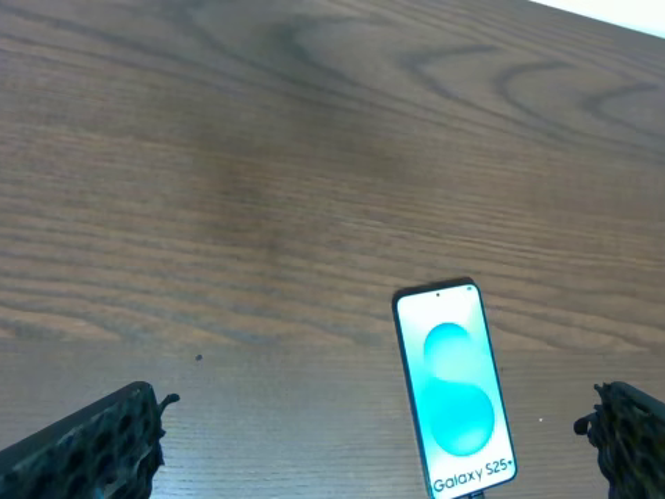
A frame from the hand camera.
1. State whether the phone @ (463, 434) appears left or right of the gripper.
Right.
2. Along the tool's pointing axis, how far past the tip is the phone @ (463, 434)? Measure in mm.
About 176 mm.
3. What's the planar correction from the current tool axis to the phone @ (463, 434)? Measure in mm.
Right: 69 mm / down: 206 mm.
